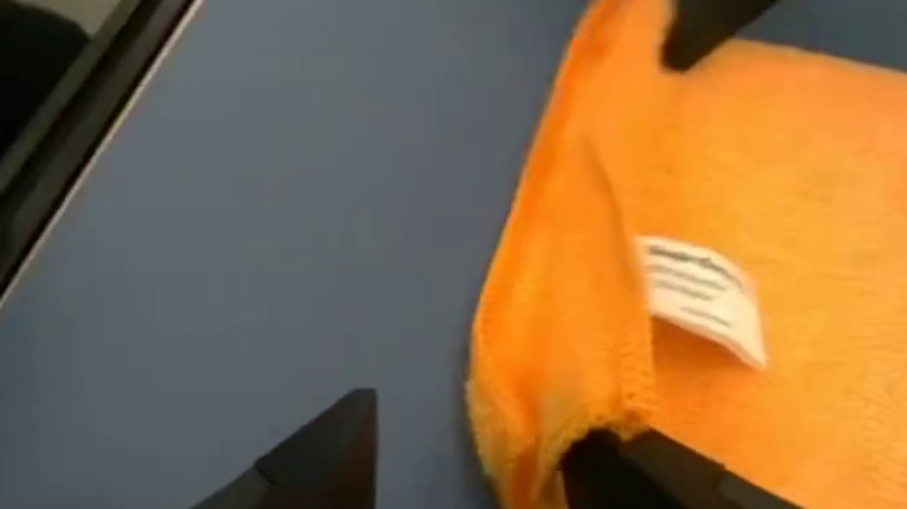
If the small bright yellow terry towel at (808, 162) gets towed away from the middle of the image, which side goes first, right or left?
Answer: right
After turning this image 90 degrees to the right, is the small bright yellow terry towel at (808, 162) in the bottom or top half?
Answer: bottom
